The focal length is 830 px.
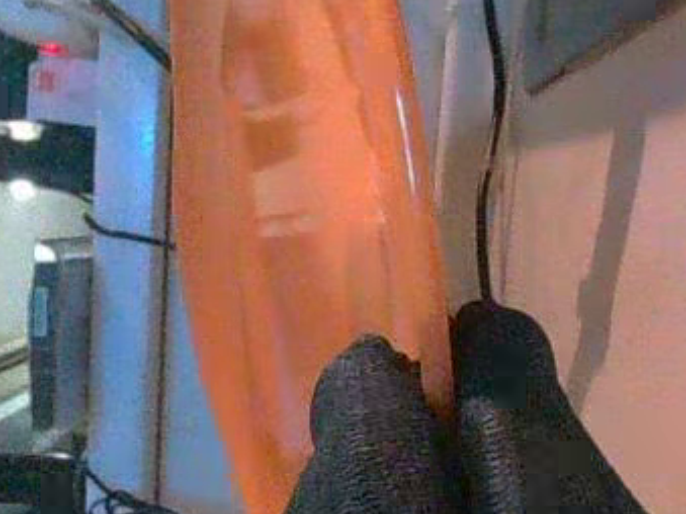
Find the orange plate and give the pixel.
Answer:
(294, 130)

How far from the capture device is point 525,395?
7.6cm

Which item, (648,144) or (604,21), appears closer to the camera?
(648,144)

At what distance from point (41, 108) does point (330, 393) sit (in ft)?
1.678

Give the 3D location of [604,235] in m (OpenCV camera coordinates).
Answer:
(0.086, -0.007, 0.266)

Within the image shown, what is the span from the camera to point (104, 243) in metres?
0.479

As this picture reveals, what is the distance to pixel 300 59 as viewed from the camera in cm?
18.0

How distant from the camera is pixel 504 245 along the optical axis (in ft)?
1.434

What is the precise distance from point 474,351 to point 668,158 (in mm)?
156

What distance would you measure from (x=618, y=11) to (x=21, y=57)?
395 mm

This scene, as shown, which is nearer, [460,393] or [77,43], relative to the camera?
[460,393]

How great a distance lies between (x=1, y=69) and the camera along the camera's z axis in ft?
1.747

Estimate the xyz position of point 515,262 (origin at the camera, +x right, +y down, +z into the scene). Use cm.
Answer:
(8.8, 0.3, 41.4)

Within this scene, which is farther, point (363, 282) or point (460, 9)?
point (460, 9)

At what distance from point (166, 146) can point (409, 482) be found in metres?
0.441

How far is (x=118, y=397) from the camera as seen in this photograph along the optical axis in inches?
19.10

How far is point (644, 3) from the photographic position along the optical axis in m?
0.246

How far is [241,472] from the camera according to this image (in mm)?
217
